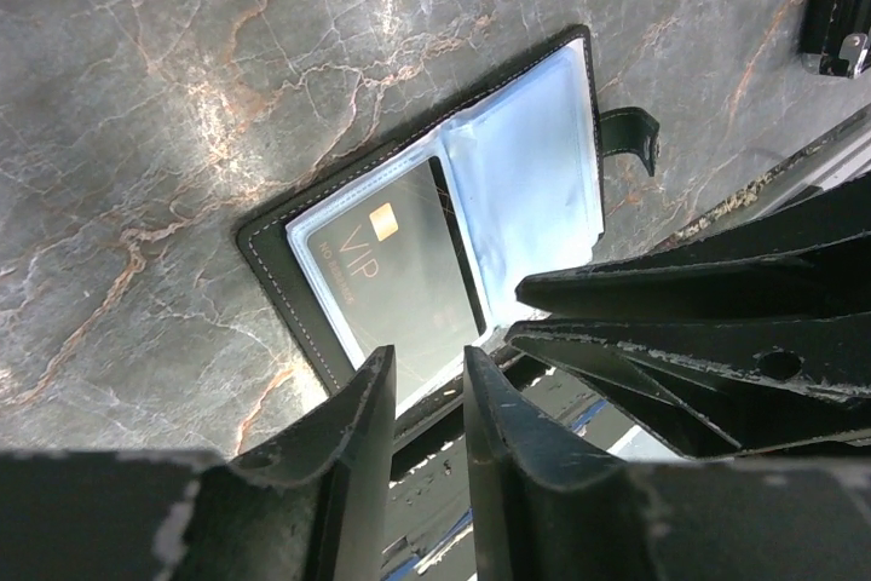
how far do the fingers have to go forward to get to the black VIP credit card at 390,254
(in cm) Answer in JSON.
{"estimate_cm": 4.2}
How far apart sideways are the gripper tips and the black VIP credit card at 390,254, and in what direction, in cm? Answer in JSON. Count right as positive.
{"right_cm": -1.3}
